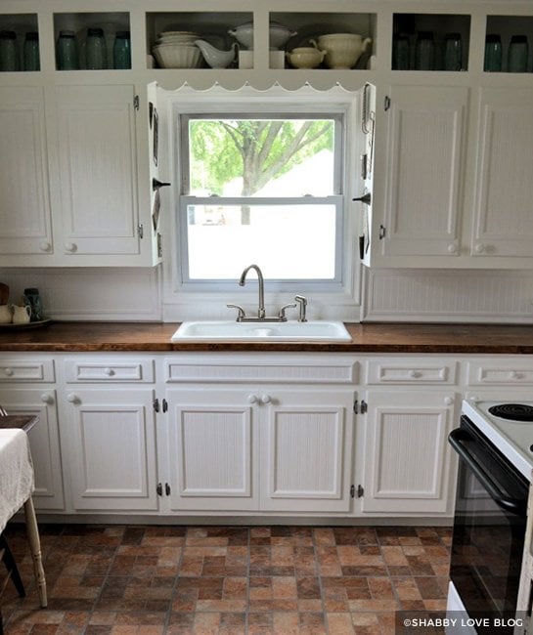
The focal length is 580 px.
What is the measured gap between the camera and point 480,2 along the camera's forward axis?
8.41 ft

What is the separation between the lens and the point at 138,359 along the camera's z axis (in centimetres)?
260

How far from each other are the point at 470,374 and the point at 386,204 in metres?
0.86

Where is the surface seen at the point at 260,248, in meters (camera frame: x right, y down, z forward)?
(-0.03, -0.37, 3.10)

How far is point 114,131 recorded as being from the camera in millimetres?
2650

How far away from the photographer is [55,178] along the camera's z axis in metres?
2.70

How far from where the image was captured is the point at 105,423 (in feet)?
8.67

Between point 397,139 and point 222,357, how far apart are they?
1.26m

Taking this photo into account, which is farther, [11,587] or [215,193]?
[215,193]

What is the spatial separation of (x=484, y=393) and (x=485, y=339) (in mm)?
252

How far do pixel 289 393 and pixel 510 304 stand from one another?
4.32ft

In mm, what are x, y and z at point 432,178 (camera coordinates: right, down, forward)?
(763, -640, 2684)

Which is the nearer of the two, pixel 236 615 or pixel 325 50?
pixel 236 615

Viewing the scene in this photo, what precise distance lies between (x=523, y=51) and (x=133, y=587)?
9.48ft

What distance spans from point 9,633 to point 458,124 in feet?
8.96

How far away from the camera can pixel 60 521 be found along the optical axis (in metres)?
2.78

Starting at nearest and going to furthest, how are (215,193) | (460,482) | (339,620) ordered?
(460,482), (339,620), (215,193)

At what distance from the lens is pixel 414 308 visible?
3.07m

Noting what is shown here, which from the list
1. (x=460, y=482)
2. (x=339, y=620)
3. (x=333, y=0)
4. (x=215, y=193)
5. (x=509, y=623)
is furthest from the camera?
(x=215, y=193)

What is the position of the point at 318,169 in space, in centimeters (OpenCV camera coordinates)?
(27, -77, 303)

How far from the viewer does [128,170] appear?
268 cm

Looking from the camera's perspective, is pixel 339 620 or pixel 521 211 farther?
pixel 521 211

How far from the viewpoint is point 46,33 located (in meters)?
2.61
